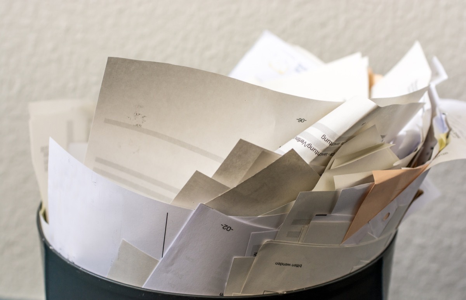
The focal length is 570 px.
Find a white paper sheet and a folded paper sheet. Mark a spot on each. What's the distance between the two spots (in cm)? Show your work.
White paper sheet: at (183, 123), depth: about 47.8 cm
Folded paper sheet: at (305, 264), depth: about 46.3 cm
Difference in the image plane: about 15.4 cm
Depth difference = 47.8 - 46.3 = 1.5 cm
Distance = sqrt(difference in the image plane^2 + depth difference^2) = sqrt(15.4^2 + 1.5^2) = 15.5 cm
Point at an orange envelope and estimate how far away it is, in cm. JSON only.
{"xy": [383, 194], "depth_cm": 47.1}
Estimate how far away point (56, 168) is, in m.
0.465
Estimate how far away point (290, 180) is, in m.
0.437
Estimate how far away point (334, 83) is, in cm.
62.4
